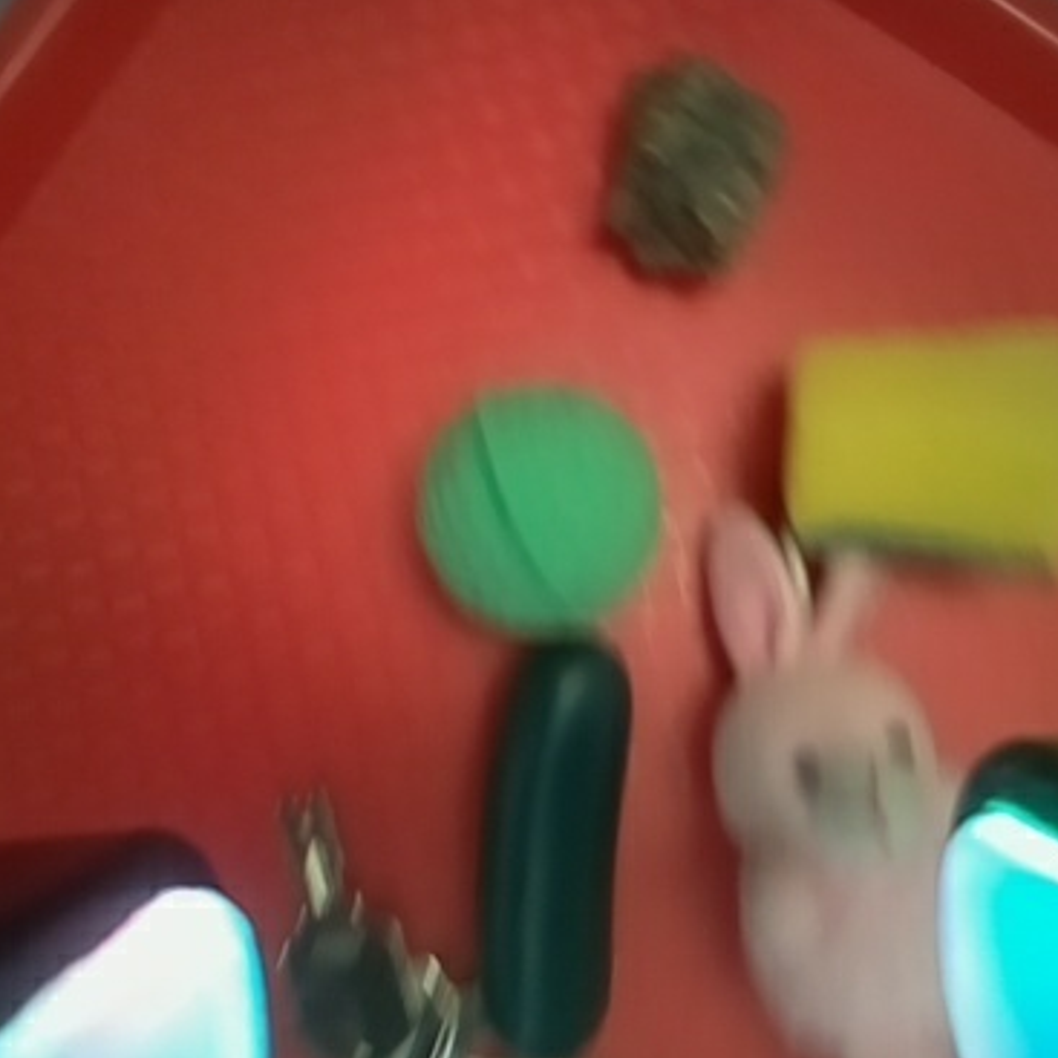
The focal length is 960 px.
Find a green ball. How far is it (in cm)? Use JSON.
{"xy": [537, 494], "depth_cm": 16.1}
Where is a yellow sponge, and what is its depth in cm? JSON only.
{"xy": [935, 445], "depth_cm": 16.3}
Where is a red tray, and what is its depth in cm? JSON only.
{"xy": [249, 200], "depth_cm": 18.0}
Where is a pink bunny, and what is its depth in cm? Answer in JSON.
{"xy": [834, 797], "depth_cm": 15.4}
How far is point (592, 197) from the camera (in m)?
0.185
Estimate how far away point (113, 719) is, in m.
0.173
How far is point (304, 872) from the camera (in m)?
0.173
